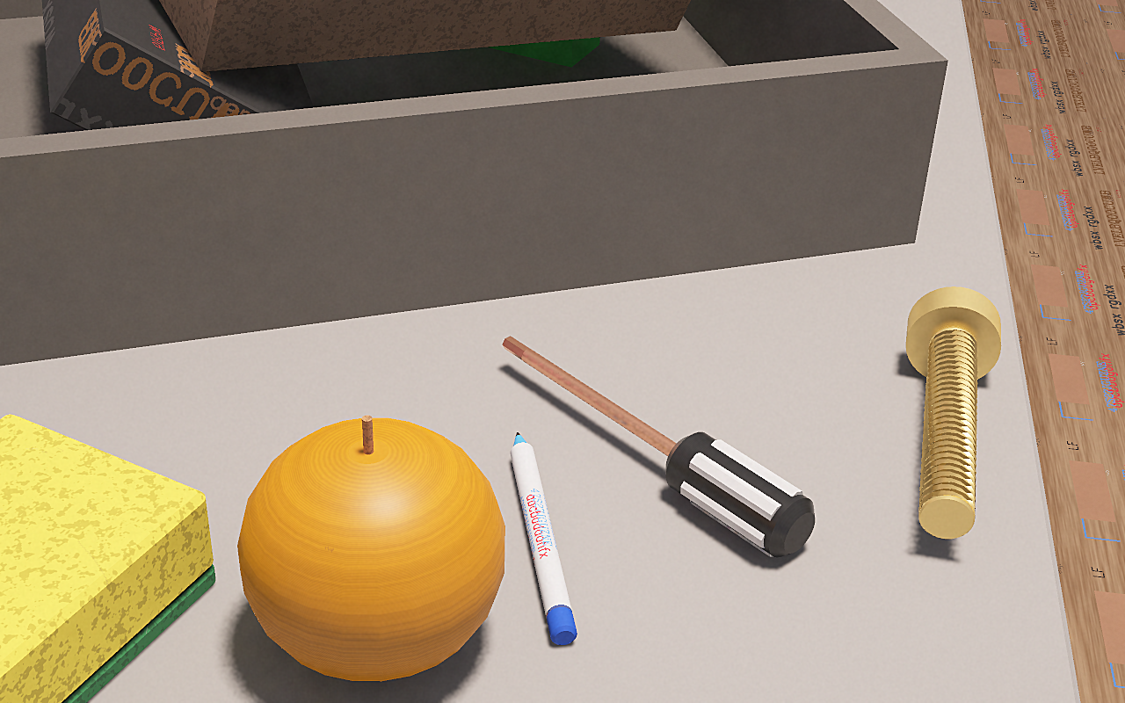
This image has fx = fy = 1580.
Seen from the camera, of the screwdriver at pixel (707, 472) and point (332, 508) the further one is the screwdriver at pixel (707, 472).
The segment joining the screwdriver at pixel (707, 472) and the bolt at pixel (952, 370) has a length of 9 cm.
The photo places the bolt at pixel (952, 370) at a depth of 49 cm.
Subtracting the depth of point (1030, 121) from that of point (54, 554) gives -216 cm.
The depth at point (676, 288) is 57 cm.
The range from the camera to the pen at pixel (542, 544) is 44 cm.
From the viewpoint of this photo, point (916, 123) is 57 cm away.
